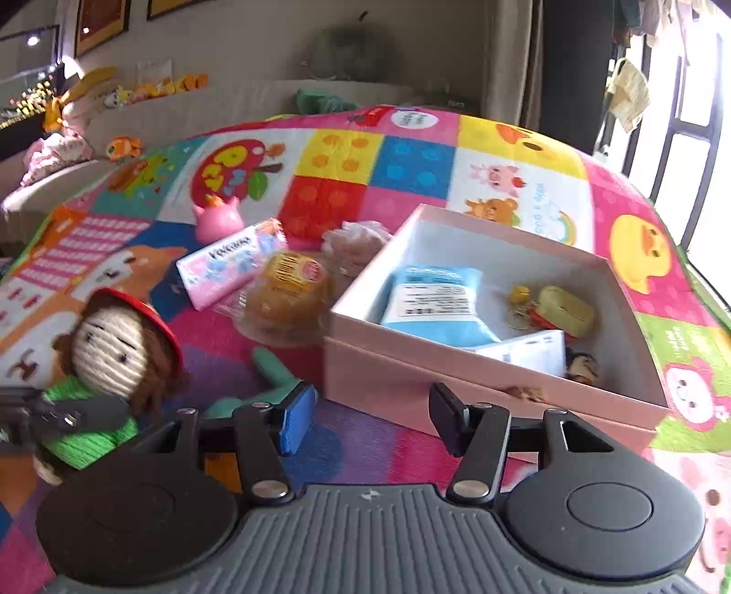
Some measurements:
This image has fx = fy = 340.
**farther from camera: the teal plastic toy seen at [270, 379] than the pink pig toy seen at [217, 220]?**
nope

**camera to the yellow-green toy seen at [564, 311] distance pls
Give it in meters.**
around 0.265m

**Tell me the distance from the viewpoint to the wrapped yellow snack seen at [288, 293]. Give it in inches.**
around 9.5in

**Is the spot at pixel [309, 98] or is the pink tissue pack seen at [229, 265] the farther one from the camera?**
the spot at pixel [309, 98]

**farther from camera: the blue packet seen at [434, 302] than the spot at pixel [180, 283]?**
nope

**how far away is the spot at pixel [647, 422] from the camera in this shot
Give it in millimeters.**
around 131mm

